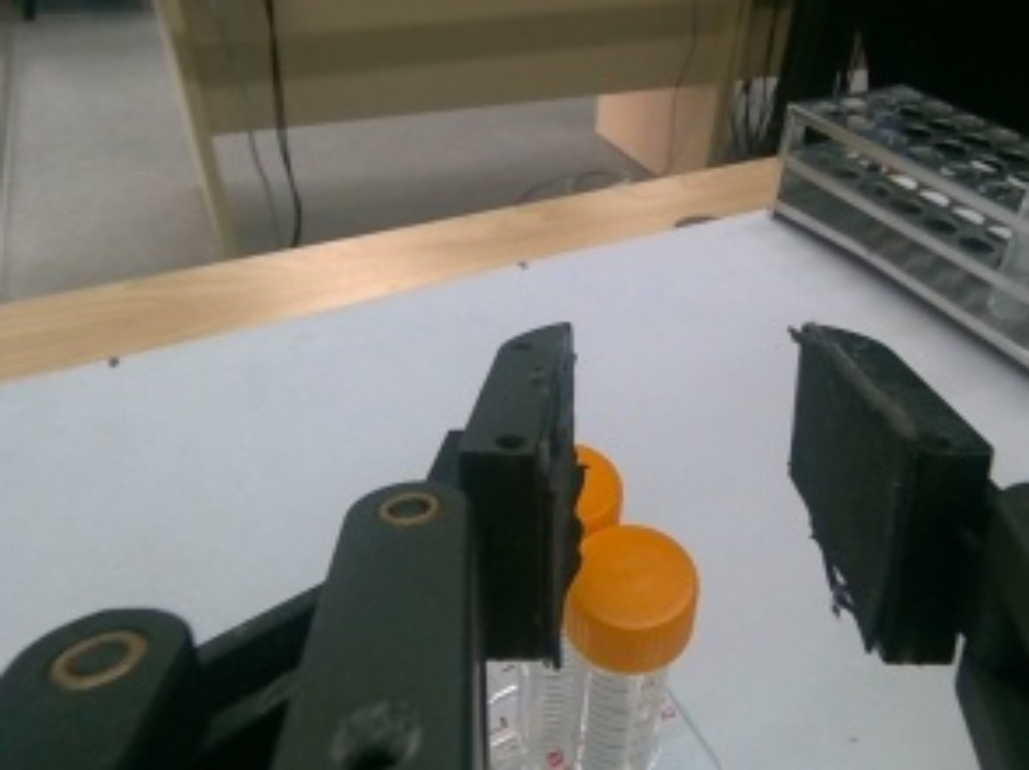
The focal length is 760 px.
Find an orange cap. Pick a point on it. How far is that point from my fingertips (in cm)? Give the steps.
Where the fingertips would meet: at (675, 391), depth ≈ 11.2 cm
Orange cap: at (631, 596), depth ≈ 11.3 cm
Forward = object depth - fingertip depth = 11.3 - 11.2 = 0.1 cm
Right of the fingertips ≈ -0.6 cm
Down from the fingertips ≈ 3.1 cm
Straight-line distance = √(forward² + right² + down²) = √(0.1² + (-0.6)² + 3.1²) = 3.2 cm
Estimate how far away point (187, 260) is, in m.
1.624
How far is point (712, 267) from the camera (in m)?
0.435
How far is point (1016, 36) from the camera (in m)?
1.145
